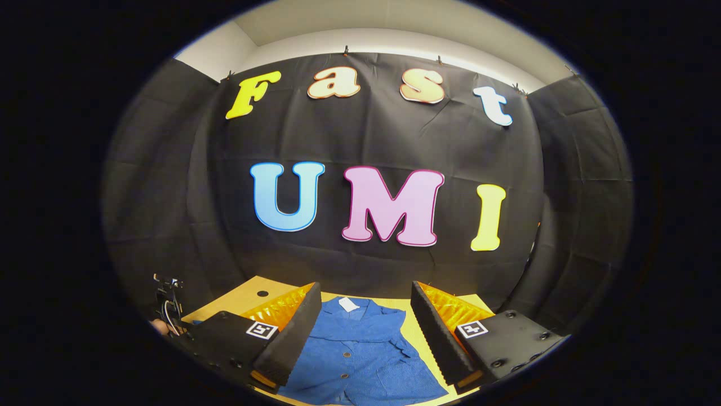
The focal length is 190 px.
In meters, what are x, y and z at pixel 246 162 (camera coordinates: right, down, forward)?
(-0.531, -0.236, 0.676)

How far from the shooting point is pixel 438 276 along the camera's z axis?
0.672m

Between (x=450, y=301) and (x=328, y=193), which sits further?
(x=328, y=193)

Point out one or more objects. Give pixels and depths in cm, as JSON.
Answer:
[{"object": "white collar tag", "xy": [348, 304], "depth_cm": 63.6}]

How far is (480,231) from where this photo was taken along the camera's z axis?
0.616 meters

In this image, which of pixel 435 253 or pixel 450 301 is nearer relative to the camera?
pixel 450 301

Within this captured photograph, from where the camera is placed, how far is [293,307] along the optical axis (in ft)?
0.318

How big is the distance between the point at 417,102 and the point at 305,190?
628 mm

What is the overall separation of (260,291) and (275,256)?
8.45 inches

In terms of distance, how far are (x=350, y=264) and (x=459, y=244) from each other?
457 mm

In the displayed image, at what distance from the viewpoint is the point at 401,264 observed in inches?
26.79

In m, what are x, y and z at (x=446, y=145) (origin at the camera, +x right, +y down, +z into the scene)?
(0.332, -0.277, 0.617)

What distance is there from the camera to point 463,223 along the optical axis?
2.053 ft

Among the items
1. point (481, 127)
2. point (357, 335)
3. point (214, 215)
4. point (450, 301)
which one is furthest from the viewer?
point (214, 215)

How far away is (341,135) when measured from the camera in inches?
25.67

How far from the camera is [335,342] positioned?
40.0 centimetres

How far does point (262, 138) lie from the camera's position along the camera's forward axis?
0.662 m

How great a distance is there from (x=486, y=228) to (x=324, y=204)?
673 mm
